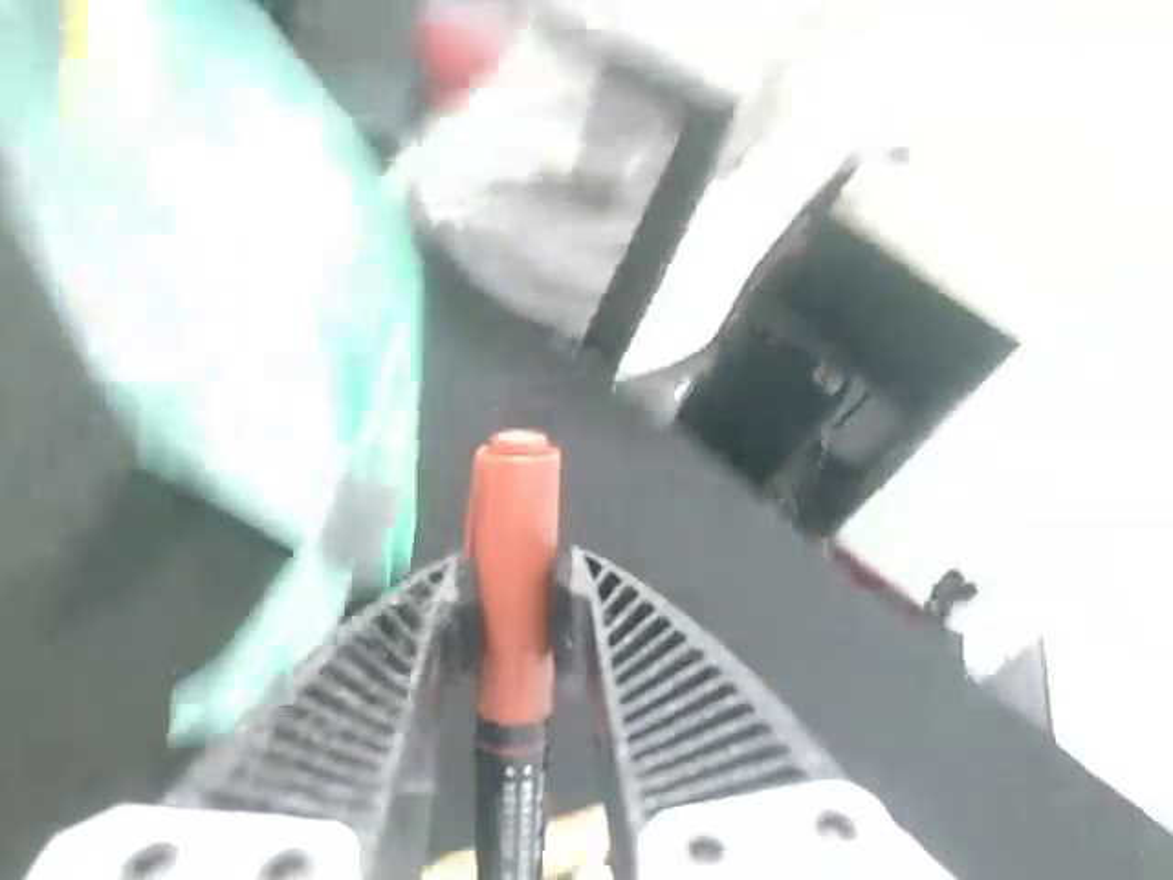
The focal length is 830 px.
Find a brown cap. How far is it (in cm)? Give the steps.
Pixel: (510, 530)
Opposite edges: (477, 576), (550, 578)
Size in the image = √((550 - 477)² + (578 - 576)²) = 73 px
True size ≈ 1.2 cm
Depth = focal length × true size / size in the image = 830 × 1.2 / 73 = 13.6 cm
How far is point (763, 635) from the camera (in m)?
0.404
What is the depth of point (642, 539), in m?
0.418
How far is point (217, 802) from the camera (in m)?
0.080
